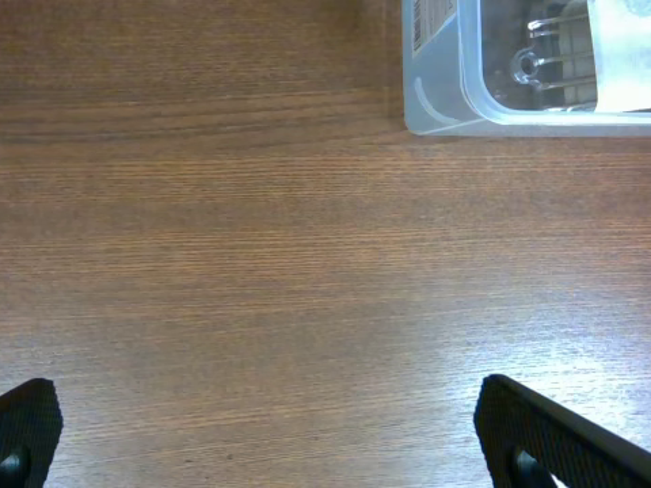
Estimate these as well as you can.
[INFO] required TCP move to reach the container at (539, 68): 0.171 metres to the right, 0.051 metres up, 0.229 metres forward.
